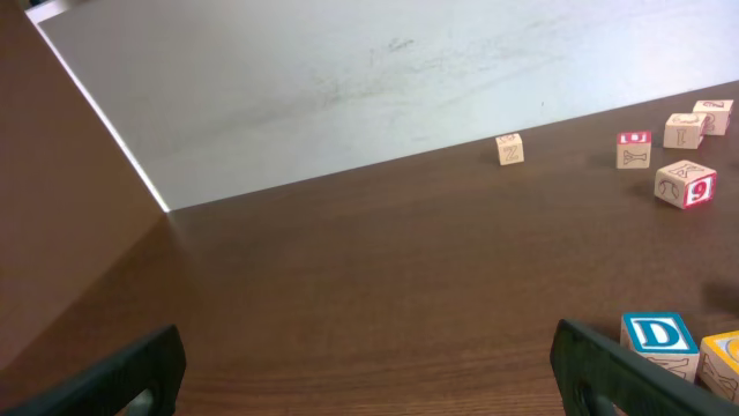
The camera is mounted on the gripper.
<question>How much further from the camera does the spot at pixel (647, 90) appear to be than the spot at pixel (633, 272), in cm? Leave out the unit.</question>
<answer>23.5</answer>
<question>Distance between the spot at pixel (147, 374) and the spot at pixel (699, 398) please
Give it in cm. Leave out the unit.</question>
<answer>10.3</answer>
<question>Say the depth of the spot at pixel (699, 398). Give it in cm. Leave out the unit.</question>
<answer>5.9</answer>
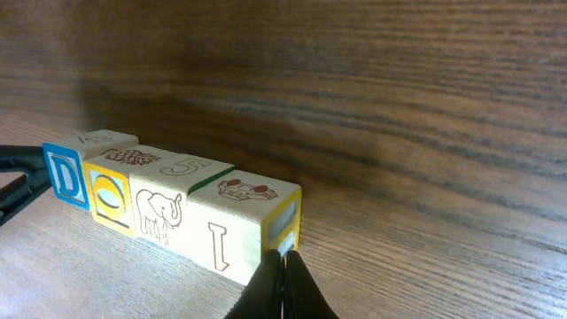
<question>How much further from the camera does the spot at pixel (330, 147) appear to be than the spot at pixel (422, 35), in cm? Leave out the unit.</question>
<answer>2.2</answer>
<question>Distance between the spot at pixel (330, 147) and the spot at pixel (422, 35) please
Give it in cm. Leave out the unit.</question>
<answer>4.4</answer>
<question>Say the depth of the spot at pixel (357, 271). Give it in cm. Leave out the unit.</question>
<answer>11.2</answer>
